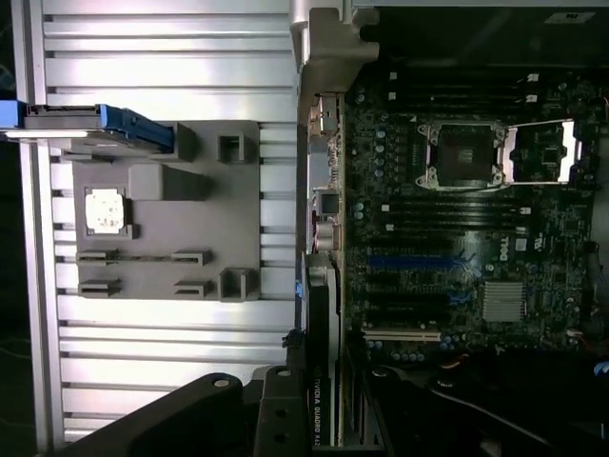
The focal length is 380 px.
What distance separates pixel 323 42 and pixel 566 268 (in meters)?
0.421

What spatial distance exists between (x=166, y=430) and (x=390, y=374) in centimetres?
6.3

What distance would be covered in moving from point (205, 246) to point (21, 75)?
0.963 ft

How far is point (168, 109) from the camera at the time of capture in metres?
0.431

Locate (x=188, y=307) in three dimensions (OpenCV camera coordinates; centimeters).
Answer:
(-13.9, 9.0, 45.4)

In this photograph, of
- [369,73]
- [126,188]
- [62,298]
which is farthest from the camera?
[62,298]

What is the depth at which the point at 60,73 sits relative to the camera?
1.423 ft

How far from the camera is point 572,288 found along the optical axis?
414 millimetres

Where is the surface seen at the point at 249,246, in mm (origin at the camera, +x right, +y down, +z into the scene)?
(-63, 15, 440)

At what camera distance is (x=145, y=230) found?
17.40 inches

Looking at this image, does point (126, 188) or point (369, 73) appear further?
point (126, 188)

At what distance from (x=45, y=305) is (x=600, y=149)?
669mm

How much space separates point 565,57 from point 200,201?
40.8 cm

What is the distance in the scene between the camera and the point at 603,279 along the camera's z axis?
16.45 inches

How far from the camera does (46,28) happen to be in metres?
0.429

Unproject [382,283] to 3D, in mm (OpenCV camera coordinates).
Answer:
(88, 56, 421)

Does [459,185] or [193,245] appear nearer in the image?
[459,185]

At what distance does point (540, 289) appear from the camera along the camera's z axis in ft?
1.363

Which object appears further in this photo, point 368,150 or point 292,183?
point 292,183

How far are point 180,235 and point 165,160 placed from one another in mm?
89

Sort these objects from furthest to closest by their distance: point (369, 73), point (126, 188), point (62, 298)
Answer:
point (62, 298) → point (126, 188) → point (369, 73)

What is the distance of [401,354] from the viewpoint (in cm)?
42.5

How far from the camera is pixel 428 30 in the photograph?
0.993ft
